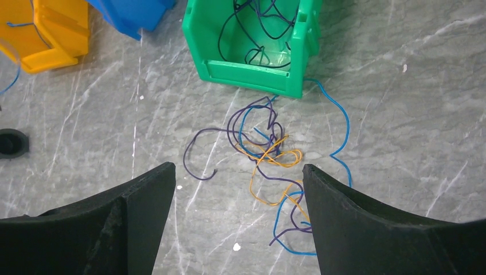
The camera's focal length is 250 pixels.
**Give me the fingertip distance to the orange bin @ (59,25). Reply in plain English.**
The orange bin @ (59,25) is 39.1 cm away.

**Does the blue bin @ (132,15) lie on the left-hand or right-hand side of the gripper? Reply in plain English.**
Left, as far as I can tell.

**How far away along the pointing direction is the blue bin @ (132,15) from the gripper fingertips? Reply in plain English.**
23.6 cm ahead.

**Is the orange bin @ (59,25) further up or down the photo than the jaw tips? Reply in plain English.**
The orange bin @ (59,25) is further up in the photo.

